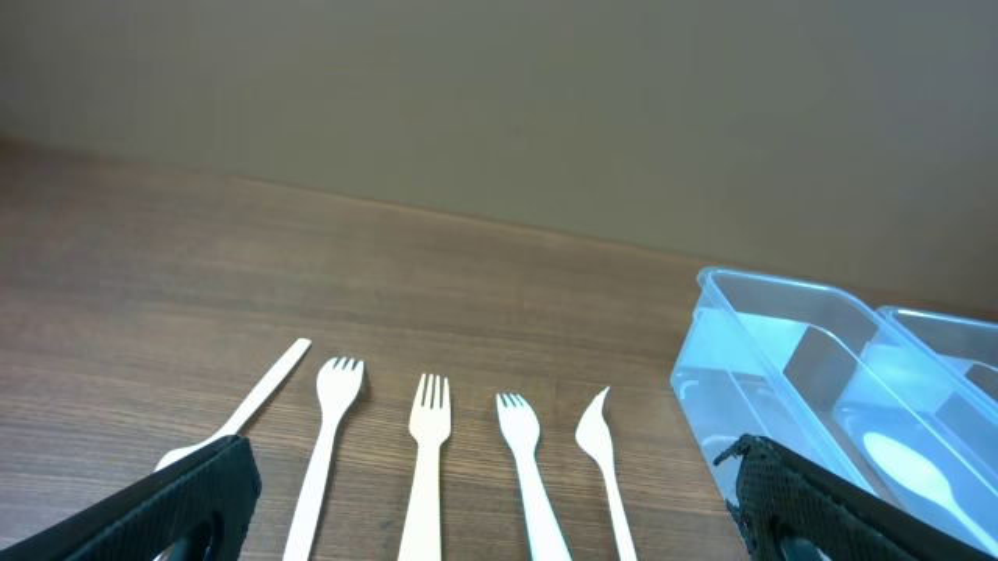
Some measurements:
Query: To get the white spoon @ 898,460 out of the picture by the longest sideways route, do I slide it left or right?
Result: Left.
Query: Counting items across the picture from one side, which side, right or left, should you count from for the white spoon @ 898,460 to be counted before the narrow handle @ 421,535?
Result: Right.
